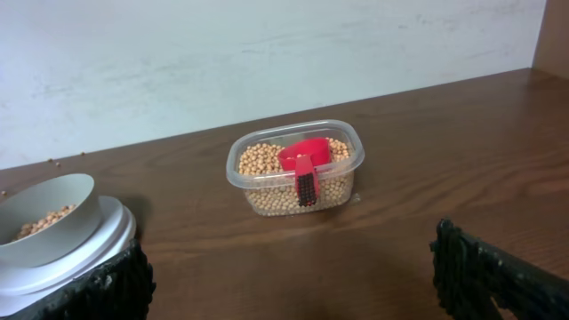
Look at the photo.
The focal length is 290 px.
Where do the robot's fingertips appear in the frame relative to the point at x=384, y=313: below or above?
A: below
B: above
B

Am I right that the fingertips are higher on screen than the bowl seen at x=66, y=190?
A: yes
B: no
B

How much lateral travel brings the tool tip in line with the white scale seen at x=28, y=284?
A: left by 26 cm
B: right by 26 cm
A

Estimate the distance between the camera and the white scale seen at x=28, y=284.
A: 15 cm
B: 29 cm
B

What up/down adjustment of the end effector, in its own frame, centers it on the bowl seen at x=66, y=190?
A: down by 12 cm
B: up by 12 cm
A

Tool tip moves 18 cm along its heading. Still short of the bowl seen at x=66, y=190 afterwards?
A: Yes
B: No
A

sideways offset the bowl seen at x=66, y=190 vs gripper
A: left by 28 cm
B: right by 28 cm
A

